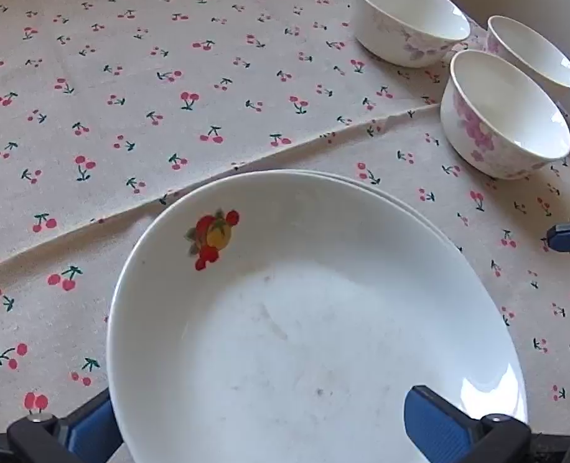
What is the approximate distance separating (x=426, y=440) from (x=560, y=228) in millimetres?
132

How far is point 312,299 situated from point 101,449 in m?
0.09

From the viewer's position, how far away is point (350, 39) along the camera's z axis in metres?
0.39

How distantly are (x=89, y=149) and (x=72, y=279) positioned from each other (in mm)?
85

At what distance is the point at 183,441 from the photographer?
0.417 ft

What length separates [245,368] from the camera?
0.15 metres

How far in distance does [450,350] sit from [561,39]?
0.82 metres

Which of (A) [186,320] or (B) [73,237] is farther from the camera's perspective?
(B) [73,237]

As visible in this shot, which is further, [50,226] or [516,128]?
[516,128]

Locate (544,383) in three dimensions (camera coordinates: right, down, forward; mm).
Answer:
(160, 88, 240)

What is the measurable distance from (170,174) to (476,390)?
0.19m

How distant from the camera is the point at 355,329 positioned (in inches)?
6.78

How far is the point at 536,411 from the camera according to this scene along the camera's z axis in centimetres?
22.8

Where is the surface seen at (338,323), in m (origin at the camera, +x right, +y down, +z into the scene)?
(0.020, 0.035, 0.172)

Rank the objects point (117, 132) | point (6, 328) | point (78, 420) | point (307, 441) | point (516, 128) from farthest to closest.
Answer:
point (516, 128)
point (117, 132)
point (6, 328)
point (307, 441)
point (78, 420)

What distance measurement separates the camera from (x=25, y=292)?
0.20 meters

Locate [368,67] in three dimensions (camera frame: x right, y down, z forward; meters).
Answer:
(0.069, -0.138, 0.368)

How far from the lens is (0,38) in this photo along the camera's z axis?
0.951 ft

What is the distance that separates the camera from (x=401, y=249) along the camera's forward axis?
18.5 centimetres

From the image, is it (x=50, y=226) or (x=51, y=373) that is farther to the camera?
(x=50, y=226)

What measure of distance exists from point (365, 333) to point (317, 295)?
0.02 m

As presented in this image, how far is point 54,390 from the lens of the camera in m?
0.18

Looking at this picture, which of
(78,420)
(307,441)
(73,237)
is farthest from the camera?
(73,237)
